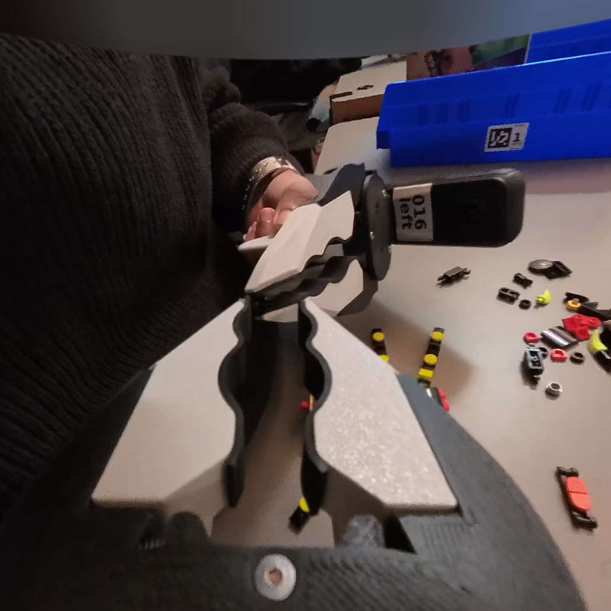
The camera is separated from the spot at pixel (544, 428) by 21.3cm.
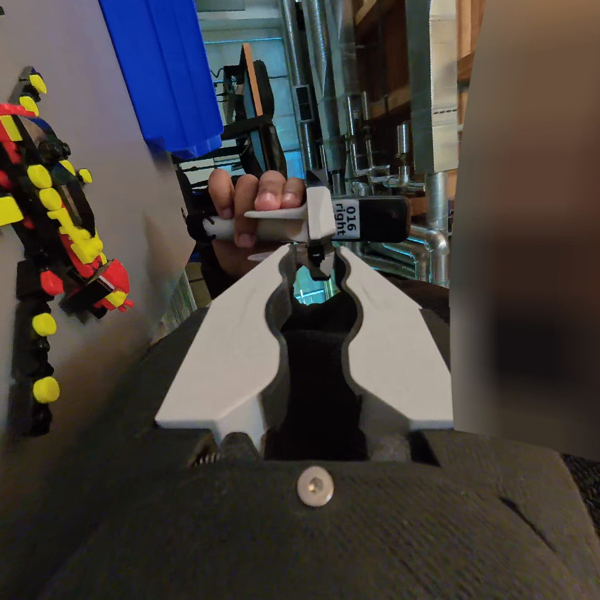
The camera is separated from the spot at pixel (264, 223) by 24.8cm.
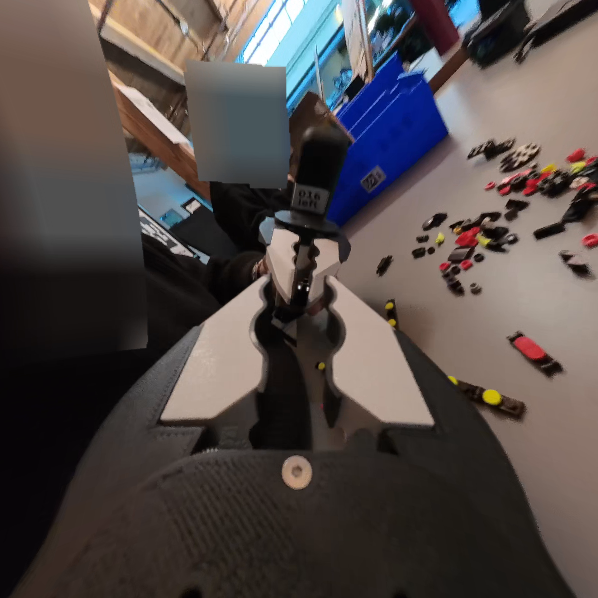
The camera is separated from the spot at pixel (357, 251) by 40.6cm.
